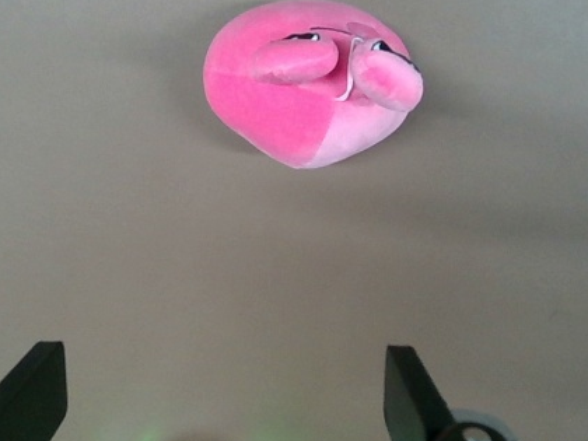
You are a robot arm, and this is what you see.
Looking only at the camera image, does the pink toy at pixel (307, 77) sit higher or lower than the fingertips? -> The pink toy at pixel (307, 77) is higher in the camera image.
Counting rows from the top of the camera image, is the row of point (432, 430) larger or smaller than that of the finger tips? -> The row number is larger for point (432, 430).
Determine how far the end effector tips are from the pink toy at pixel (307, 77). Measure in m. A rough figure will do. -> 0.24 meters away.
